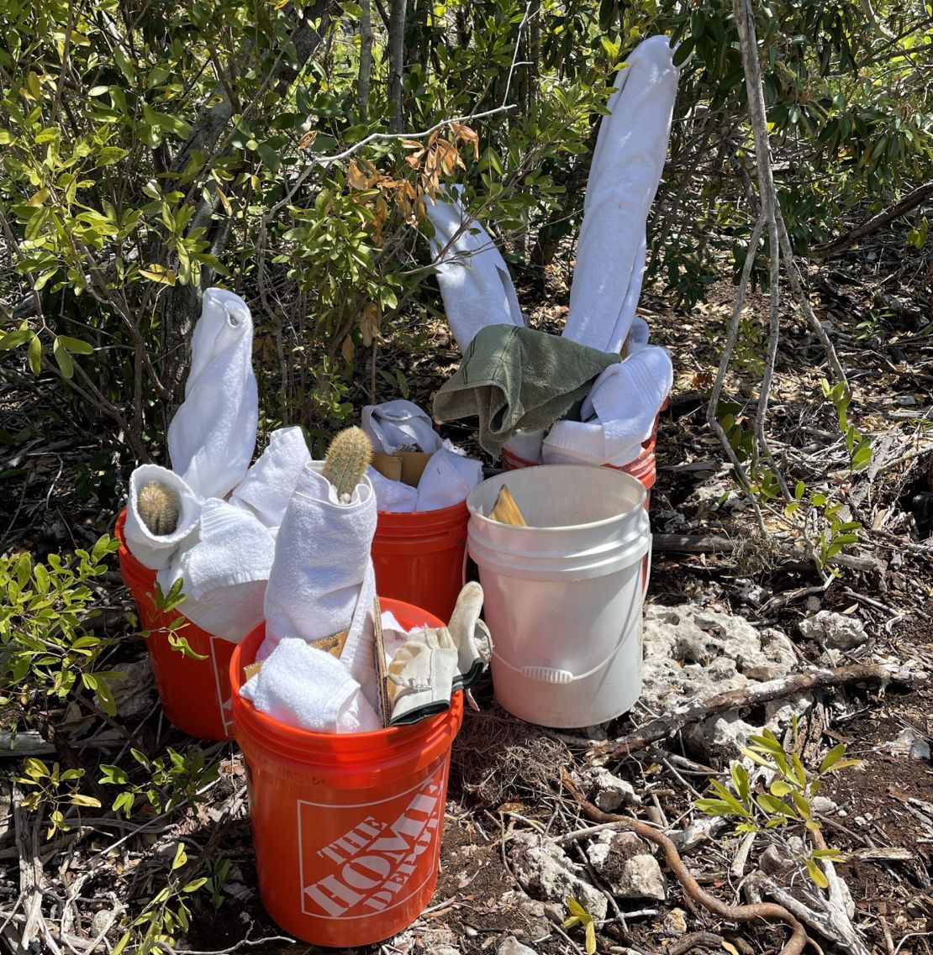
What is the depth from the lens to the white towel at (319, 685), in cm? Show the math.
Edges: (264, 660), (377, 729)
Real size parallel to the image plane ~ 25.1 cm
Size in pixels = sqrt((377 - 264)**2 + (729 - 660)**2) = 132 px
Focal length ~ 1010 px
Distance = focal length * real size / size in pixels = 1010 * 25.1 / 132 = 192.1 cm
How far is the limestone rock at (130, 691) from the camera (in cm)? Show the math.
Edges: (125, 663), (138, 716)
Real size parallel to the image plane ~ 14.3 cm
Size in pixels = sqrt((138 - 125)**2 + (716 - 663)**2) = 55 px
Distance = focal length * real size / size in pixels = 1010 * 14.3 / 55 = 262.6 cm
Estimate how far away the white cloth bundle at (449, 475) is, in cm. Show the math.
Edges: (420, 479), (483, 479)
Real size parallel to the image plane ~ 17.2 cm
Size in pixels = 483 - 420 = 63 px
Distance = focal length * real size / size in pixels = 1010 * 17.2 / 63 = 275.7 cm
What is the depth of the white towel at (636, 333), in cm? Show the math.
Edges: (640, 316), (628, 356)
Real size parallel to the image plane ~ 13.5 cm
Size in pixels = sqrt((640 - 628)**2 + (356 - 316)**2) = 42 px
Distance = focal length * real size / size in pixels = 1010 * 13.5 / 42 = 324.6 cm
